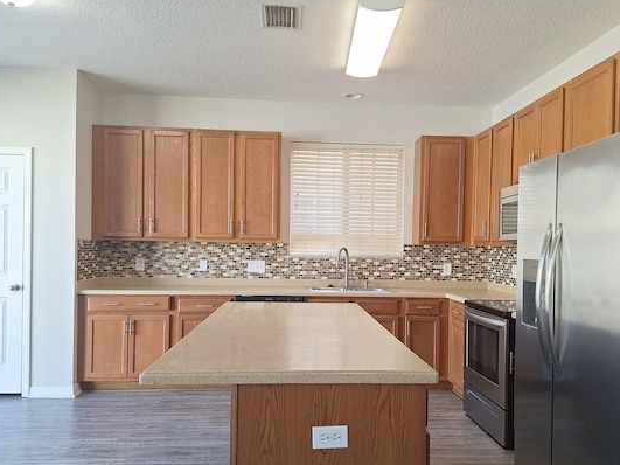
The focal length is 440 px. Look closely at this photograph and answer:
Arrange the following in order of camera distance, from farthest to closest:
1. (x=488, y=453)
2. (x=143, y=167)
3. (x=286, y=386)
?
1. (x=143, y=167)
2. (x=488, y=453)
3. (x=286, y=386)

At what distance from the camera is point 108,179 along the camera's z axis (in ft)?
14.0

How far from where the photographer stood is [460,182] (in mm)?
4409

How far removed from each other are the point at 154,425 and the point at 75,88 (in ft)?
9.61

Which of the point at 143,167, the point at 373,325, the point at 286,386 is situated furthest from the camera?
the point at 143,167

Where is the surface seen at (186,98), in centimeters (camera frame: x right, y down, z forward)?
(-128, -138, 463)

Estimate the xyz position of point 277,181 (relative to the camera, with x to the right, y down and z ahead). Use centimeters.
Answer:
(-32, -50, 434)

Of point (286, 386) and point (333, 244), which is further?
point (333, 244)

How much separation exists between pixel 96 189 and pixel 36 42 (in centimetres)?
131

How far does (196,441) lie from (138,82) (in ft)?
10.5

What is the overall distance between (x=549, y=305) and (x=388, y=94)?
288 cm

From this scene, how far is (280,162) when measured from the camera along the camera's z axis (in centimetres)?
445

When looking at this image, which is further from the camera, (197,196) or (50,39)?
(197,196)

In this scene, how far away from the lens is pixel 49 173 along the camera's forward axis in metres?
3.90

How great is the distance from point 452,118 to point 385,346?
146 inches

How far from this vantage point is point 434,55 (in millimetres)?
3415

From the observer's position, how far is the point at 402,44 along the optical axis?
128 inches

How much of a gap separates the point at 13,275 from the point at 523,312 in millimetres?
4054

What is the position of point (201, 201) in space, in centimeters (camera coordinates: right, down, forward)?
(-106, -30, 431)

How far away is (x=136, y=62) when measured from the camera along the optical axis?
12.2 ft

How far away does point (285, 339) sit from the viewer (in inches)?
71.7

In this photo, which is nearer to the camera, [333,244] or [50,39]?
[50,39]

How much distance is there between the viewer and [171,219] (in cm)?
430
